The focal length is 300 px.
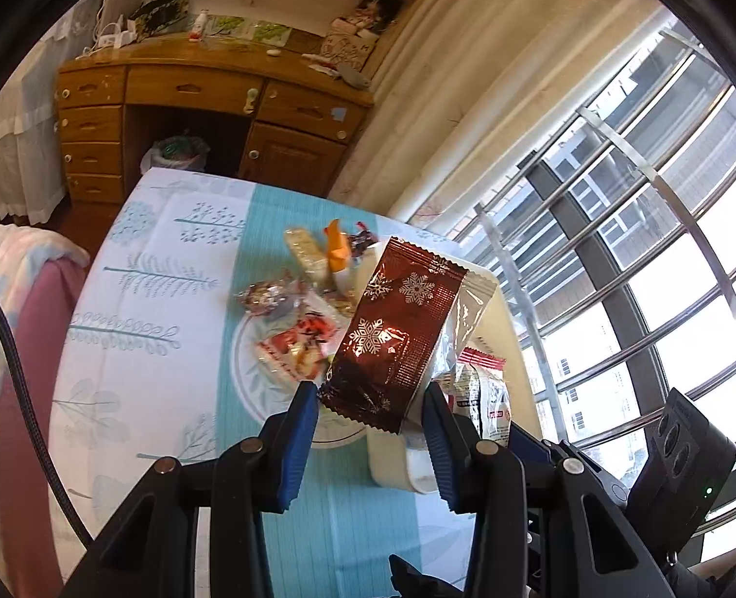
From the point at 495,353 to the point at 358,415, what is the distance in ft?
1.32

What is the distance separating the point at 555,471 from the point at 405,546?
12.67 inches

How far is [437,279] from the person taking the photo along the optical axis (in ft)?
0.42

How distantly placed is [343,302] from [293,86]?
30.36 inches

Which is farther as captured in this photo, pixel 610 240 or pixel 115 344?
pixel 610 240

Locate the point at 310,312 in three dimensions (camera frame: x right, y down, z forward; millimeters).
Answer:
(-64, 15, 328)

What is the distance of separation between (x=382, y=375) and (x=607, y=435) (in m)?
0.50

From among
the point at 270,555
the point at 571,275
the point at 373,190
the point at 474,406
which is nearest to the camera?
the point at 474,406

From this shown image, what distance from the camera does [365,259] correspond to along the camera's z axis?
1.313 feet

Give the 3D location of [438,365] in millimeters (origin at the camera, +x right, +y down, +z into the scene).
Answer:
(30, 28, 124)

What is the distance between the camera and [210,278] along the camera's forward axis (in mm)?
347

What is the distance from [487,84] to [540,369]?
0.53m

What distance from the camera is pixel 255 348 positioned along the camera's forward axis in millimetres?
329

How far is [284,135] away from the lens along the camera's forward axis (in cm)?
87.4

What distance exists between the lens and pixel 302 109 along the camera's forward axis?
31.65 inches

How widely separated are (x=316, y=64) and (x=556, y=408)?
1276 mm

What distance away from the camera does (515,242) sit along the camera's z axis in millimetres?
634

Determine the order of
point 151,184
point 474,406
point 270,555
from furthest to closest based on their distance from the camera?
point 151,184, point 270,555, point 474,406

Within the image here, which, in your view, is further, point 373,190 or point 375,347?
point 373,190

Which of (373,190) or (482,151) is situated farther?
(373,190)

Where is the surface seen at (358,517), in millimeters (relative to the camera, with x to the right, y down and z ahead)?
(-10, 244, 271)

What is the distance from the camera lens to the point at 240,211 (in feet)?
1.40

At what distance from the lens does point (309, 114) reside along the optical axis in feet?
2.70
